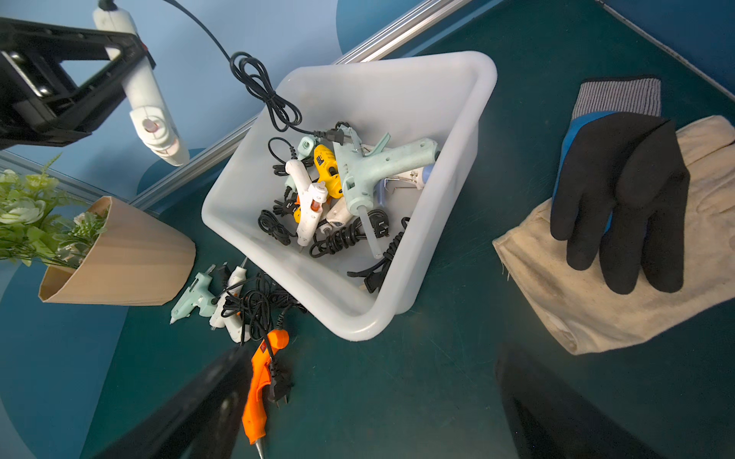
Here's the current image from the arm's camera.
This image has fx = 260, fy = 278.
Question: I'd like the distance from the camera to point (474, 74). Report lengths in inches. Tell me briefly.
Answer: Point (474, 74) is at a depth of 11.4 in.

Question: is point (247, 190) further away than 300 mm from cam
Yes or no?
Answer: yes

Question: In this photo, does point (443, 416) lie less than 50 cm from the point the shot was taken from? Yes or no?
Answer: yes

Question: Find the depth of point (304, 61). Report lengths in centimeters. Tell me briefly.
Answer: The range from the camera to point (304, 61) is 52.6 cm.

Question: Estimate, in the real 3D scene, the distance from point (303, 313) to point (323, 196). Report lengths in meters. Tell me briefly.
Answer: The 3D distance between point (303, 313) and point (323, 196) comes to 0.176 m.

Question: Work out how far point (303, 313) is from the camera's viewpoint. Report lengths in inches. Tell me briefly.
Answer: Point (303, 313) appears at a camera distance of 16.1 in.

